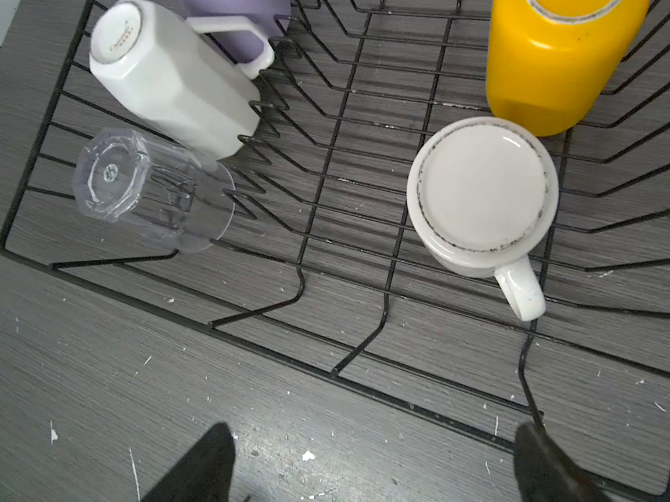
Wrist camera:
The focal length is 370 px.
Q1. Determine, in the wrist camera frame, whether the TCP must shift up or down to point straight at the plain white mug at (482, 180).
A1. Up.

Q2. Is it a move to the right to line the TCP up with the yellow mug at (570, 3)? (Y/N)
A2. Y.

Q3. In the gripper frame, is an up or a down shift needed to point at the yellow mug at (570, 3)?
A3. Up.

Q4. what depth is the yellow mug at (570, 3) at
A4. Around 19.3 centimetres.

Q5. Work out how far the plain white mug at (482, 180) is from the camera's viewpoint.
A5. Around 20.4 centimetres.

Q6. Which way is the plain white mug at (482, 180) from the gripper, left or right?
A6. Right.

